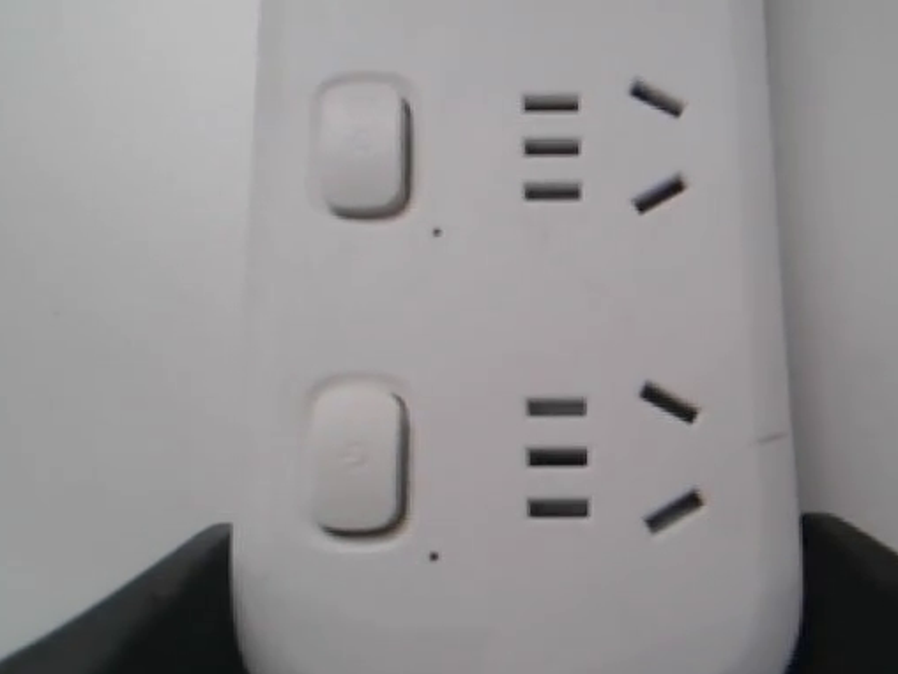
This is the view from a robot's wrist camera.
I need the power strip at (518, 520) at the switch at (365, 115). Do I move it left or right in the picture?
left

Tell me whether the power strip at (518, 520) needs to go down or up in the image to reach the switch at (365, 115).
up

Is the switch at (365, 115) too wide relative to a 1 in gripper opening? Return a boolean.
False

